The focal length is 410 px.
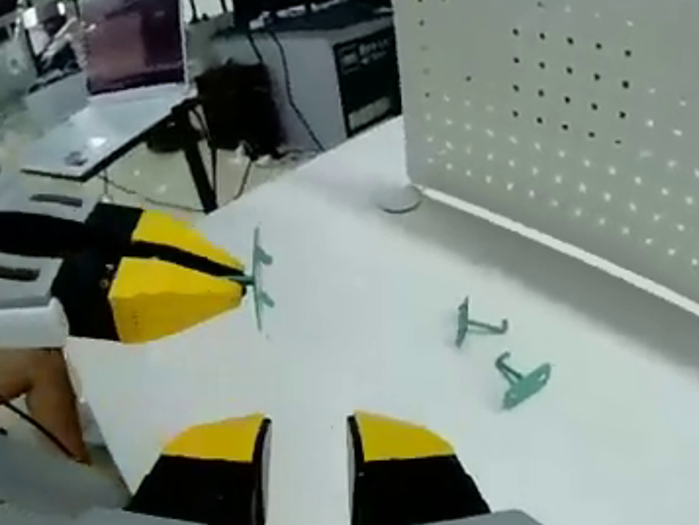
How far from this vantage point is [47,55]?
336.6 centimetres

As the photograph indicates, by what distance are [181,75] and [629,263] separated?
2.186ft

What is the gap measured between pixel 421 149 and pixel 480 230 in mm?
115

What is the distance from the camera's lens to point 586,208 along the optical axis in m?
0.342

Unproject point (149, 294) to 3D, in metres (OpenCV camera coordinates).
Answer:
(-0.065, 0.012, 0.124)

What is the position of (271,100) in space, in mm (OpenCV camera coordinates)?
(-487, -1022, 2449)

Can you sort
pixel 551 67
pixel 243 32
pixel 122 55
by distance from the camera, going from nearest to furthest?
pixel 551 67 → pixel 122 55 → pixel 243 32

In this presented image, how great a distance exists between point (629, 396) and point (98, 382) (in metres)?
0.438

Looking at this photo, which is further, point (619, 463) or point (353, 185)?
point (353, 185)

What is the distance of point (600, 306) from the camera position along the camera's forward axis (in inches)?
12.68

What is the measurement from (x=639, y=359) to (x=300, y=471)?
0.898 feet

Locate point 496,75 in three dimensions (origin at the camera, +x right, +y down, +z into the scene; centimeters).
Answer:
(14.0, -16.8, 33.8)

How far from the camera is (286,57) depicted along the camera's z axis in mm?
2200

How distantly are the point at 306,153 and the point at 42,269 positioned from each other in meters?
2.484

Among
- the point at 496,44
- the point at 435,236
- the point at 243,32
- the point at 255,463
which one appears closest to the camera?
the point at 255,463

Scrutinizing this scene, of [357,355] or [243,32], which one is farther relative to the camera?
[243,32]

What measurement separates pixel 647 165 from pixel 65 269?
38.9cm

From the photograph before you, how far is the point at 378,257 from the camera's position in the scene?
1.358ft

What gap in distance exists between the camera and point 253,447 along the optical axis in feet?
0.281

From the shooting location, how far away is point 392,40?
226.9 centimetres

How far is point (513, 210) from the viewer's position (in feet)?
1.341

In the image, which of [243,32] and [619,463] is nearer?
[619,463]

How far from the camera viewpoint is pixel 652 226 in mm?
294
